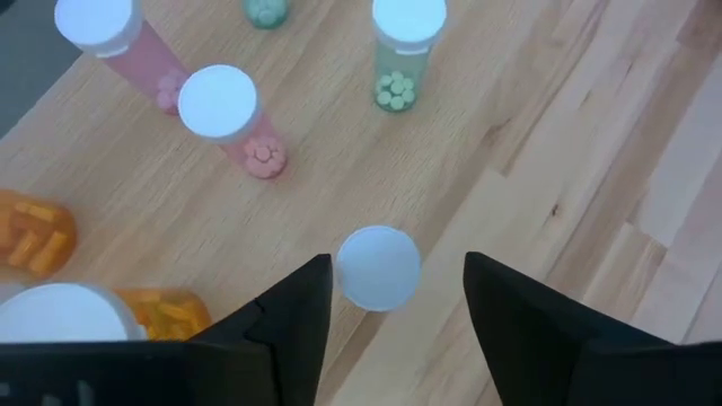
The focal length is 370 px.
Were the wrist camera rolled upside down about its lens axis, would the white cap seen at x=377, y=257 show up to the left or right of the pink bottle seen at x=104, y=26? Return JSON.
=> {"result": "left"}
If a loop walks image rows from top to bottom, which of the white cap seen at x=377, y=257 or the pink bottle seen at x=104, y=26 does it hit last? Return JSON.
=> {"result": "the white cap"}
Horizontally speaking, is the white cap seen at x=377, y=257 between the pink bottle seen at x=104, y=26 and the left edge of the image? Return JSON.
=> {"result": "no"}
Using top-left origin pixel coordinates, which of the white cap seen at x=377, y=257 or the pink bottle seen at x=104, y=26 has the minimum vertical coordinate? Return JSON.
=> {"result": "the pink bottle"}
